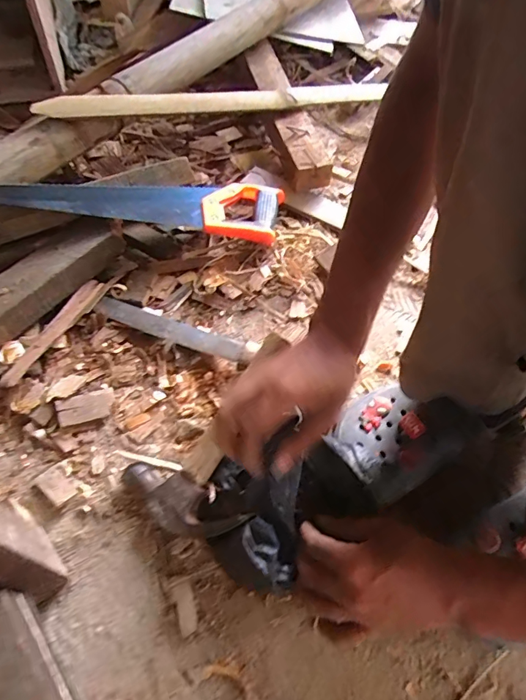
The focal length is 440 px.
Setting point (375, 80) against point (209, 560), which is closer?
point (209, 560)

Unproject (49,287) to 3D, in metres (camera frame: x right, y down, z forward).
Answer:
(-0.255, -0.075, 0.520)

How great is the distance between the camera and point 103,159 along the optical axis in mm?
750

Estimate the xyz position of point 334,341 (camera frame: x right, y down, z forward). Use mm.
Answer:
(62, -7, 379)

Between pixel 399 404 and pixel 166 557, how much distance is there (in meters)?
0.278

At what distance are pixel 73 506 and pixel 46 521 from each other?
2.8cm

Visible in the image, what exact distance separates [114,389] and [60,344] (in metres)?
0.097

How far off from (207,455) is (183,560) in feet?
0.328

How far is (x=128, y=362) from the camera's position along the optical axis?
53.1 centimetres

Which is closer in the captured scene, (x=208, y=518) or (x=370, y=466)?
(x=370, y=466)

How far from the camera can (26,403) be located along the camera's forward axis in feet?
1.583

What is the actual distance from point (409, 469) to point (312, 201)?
1.515ft

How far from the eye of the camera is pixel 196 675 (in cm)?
37.1

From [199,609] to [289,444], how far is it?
176mm

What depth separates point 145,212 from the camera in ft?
1.941

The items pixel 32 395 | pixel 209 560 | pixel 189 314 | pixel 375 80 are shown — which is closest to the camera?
pixel 209 560

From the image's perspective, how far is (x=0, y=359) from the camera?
0.493m

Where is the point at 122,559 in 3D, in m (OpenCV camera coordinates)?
(-0.134, 0.199, 0.416)

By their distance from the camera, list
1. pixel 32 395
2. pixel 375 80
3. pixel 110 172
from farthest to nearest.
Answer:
pixel 375 80
pixel 110 172
pixel 32 395

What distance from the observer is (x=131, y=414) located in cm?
49.1

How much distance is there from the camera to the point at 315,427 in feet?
1.235

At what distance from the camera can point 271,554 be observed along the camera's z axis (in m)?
0.402
